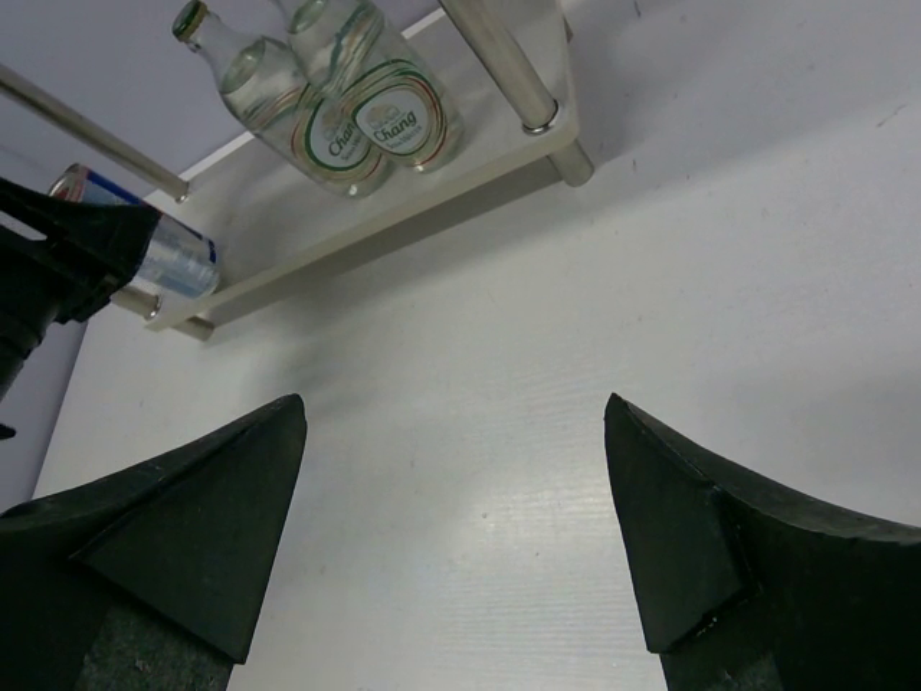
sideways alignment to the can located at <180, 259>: 24.9 cm to the left
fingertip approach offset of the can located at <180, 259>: 28.2 cm
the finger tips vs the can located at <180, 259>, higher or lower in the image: lower
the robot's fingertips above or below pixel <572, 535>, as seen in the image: above
